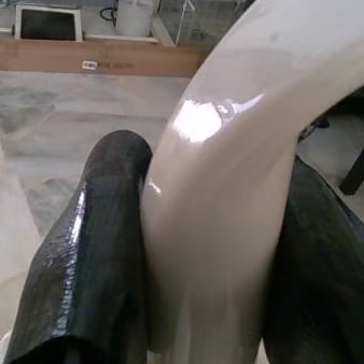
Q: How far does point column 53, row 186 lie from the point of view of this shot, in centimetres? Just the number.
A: 103.9
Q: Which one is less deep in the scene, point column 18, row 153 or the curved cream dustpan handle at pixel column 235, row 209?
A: curved cream dustpan handle at pixel column 235, row 209
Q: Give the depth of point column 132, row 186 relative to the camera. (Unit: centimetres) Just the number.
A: 7.1
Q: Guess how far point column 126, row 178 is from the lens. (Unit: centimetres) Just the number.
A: 7.2
